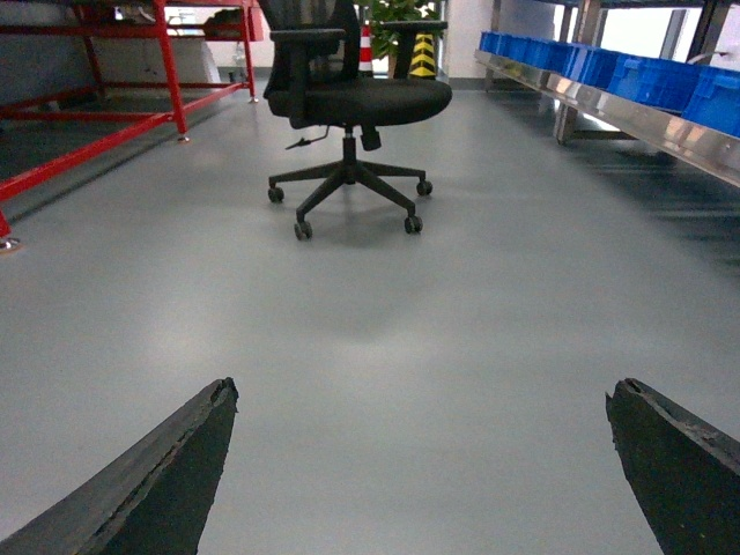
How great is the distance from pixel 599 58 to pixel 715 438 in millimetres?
2298

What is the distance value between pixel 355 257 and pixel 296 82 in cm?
53.9

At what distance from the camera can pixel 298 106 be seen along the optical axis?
1.393 meters

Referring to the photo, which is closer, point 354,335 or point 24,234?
point 354,335

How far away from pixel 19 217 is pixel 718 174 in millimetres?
2260

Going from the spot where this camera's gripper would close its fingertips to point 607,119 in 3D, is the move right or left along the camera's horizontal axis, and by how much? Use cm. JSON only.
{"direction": "right", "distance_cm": 88.0}

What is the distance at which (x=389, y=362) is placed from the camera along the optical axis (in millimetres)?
1008

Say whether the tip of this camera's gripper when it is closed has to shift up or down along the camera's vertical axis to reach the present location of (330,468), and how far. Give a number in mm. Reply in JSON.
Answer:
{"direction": "down", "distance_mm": 279}

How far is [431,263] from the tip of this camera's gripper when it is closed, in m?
1.313

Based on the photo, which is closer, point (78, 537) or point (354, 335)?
point (78, 537)

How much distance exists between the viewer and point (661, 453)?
0.082 metres

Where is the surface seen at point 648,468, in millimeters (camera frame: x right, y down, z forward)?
(50, 34, 87)

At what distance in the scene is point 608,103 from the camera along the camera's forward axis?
1.797 metres

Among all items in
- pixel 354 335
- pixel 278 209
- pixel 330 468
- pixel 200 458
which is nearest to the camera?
pixel 200 458

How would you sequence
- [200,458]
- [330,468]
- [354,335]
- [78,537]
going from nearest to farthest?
[78,537]
[200,458]
[330,468]
[354,335]

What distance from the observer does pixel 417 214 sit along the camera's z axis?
5.706 feet

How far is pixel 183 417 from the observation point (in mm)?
86

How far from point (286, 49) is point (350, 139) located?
1.196ft

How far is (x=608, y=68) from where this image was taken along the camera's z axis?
77.03 inches

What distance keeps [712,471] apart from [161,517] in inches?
3.44

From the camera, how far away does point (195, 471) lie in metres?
0.085

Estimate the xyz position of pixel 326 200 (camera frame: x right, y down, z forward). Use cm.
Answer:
(-20.5, -35.1, 185.5)

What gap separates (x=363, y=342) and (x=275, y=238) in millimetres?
635

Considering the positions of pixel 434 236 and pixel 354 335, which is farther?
pixel 434 236

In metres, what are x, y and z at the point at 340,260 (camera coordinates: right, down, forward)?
(-0.114, -0.084, 1.413)

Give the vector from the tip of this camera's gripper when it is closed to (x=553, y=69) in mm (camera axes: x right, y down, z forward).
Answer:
(943, -1216, 2420)

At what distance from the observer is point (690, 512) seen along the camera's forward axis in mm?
77
